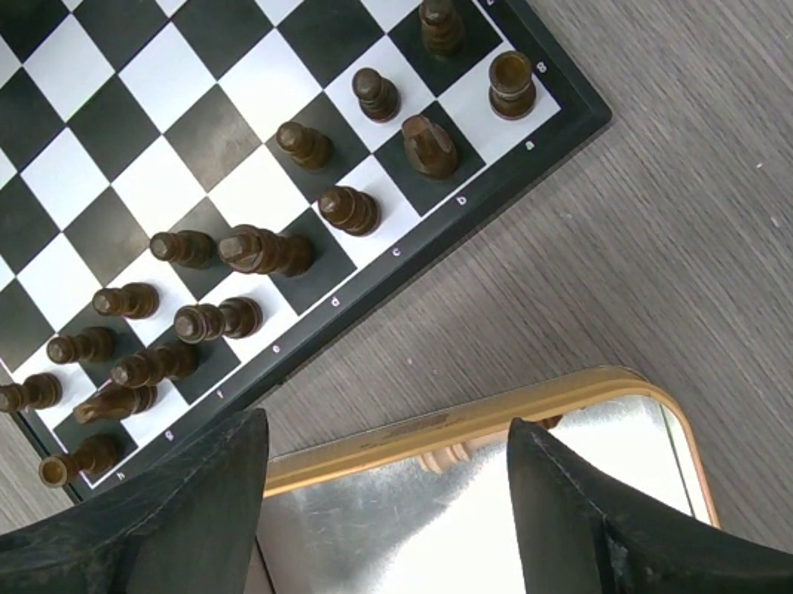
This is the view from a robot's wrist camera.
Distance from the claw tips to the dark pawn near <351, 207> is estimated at 9.9 cm.
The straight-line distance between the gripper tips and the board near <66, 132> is 21.6 cm.
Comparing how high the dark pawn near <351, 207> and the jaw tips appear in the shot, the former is higher.
